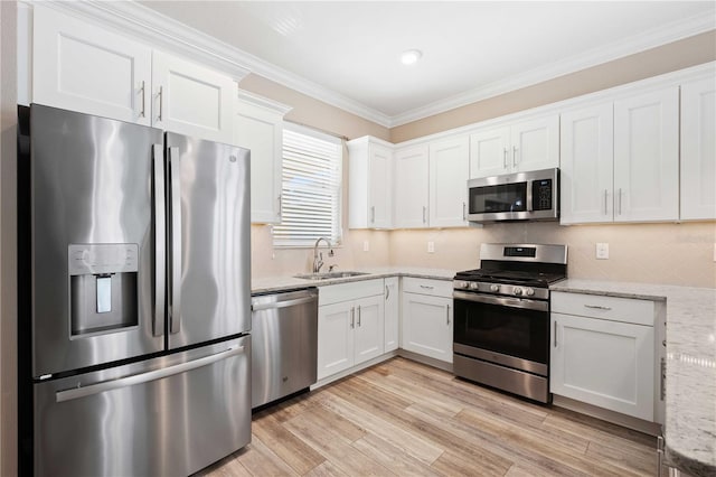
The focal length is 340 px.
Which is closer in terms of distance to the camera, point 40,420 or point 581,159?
point 40,420

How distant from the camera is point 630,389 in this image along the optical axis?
2.24 metres

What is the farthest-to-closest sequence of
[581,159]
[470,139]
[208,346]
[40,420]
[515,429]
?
[470,139] > [581,159] > [515,429] > [208,346] > [40,420]

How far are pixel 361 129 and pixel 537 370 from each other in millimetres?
3037

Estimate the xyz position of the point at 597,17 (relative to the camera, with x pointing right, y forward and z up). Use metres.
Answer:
(1.70, 2.41, 1.56)

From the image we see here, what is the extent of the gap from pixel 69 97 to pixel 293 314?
181 cm

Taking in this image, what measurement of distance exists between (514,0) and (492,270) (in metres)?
2.17

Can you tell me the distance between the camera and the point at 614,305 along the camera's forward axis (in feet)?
7.48

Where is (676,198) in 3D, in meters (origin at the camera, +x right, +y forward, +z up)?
(2.17, 2.32, 0.27)

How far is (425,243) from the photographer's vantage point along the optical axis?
13.2 ft

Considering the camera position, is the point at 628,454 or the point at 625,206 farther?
the point at 625,206

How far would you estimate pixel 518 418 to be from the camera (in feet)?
7.91

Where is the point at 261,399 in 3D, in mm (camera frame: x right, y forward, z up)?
(-684, 2406, -1135)

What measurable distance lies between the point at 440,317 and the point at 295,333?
4.58 ft

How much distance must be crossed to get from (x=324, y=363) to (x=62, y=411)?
173 cm

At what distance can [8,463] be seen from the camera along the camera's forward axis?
144 centimetres

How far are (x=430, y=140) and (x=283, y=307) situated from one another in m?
2.33

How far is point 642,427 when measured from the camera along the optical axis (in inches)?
88.3

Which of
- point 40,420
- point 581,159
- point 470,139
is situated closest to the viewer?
point 40,420

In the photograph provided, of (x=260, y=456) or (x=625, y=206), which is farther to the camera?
(x=625, y=206)

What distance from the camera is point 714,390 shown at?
2.35ft

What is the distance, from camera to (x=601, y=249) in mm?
2816

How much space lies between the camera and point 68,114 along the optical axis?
1436 mm
